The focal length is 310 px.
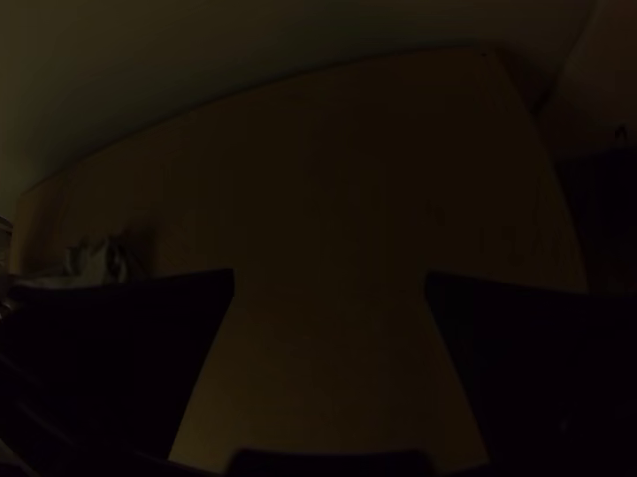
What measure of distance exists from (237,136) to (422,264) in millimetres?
292

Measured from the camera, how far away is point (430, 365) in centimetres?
28.4

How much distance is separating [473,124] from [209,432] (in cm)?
51.6

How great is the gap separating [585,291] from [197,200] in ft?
1.662

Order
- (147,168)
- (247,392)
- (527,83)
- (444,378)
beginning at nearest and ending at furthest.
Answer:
(444,378)
(247,392)
(147,168)
(527,83)

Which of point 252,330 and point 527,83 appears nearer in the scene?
point 252,330

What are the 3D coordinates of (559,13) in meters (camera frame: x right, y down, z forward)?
(0.427, -0.379, 0.289)

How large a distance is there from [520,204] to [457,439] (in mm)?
278

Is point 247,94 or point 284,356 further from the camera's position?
point 247,94

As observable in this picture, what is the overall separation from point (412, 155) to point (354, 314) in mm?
191

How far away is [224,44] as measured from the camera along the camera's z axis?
352 millimetres

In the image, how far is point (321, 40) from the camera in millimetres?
373

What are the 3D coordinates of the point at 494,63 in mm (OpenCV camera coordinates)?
(256, -248, 333)

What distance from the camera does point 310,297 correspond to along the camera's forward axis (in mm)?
327

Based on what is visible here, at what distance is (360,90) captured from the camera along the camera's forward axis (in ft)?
1.206

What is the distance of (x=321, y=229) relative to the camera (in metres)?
0.340

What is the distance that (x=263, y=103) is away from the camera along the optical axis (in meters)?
0.398

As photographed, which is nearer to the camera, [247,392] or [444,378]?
[444,378]

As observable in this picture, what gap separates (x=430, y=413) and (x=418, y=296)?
0.442ft

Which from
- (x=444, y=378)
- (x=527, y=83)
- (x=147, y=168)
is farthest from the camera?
(x=527, y=83)

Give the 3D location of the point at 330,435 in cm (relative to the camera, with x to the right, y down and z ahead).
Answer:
(1.1, 22.3, 28.8)

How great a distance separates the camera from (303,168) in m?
0.361

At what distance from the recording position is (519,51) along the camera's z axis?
0.396 meters
